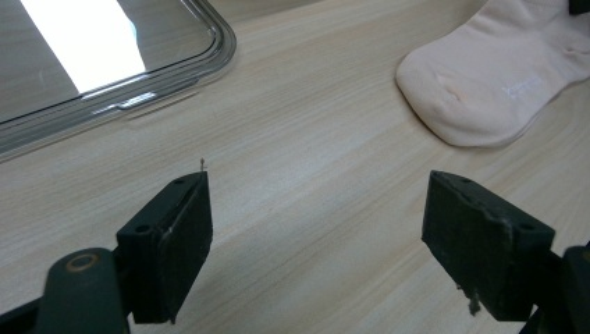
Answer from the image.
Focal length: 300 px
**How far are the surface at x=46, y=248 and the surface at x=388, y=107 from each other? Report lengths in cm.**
17.9

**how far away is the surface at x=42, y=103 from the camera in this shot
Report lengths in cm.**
14.0

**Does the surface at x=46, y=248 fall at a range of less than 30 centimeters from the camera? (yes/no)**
Yes.

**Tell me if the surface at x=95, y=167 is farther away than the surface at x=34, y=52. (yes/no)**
No.

